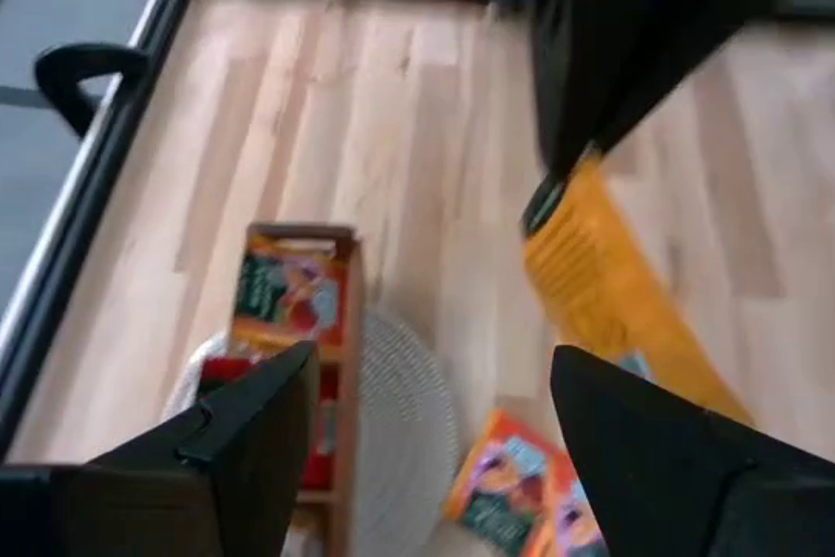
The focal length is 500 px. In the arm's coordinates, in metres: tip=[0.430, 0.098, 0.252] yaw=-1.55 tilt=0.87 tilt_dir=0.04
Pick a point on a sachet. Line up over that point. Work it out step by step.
Sachet: pixel (614, 294)
Going straight down, the gripper lands at: (426, 499)
Offset right in the picture: about 0.041 m
Offset up in the picture: about 0.021 m
Picture right, in the arm's axes = (cos(yaw), sin(yaw)) = (cos(-1.55), sin(-1.55)) = (0.021, -1.000)
Picture up, in the arm's axes = (-sin(yaw), cos(yaw)) = (1.000, 0.021)
Move = offset right * picture right + offset up * picture up = 0.041 * (0.021, -1.000) + 0.021 * (1.000, 0.021) = (0.022, -0.041) m
Target = tip + move = (0.430, 0.098) + (0.022, -0.041) = (0.452, 0.057) m
Distance to move = sqrt(0.022^2 + (-0.041)^2) = 0.047 m
Already lined up (within 0.02 m)? 0.047 >= 0.02, so no
